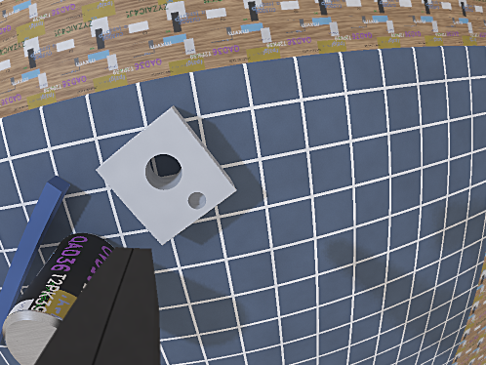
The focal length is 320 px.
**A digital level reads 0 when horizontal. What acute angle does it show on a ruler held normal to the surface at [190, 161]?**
90°

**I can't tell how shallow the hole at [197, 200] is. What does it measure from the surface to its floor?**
1 cm

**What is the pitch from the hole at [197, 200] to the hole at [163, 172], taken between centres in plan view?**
3 cm

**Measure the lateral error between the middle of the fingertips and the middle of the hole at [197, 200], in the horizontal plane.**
3 cm

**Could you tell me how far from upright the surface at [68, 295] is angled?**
0°

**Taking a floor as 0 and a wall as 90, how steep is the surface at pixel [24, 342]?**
0°

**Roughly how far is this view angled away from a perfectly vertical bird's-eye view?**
19°

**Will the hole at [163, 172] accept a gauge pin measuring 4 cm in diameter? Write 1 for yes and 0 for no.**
0

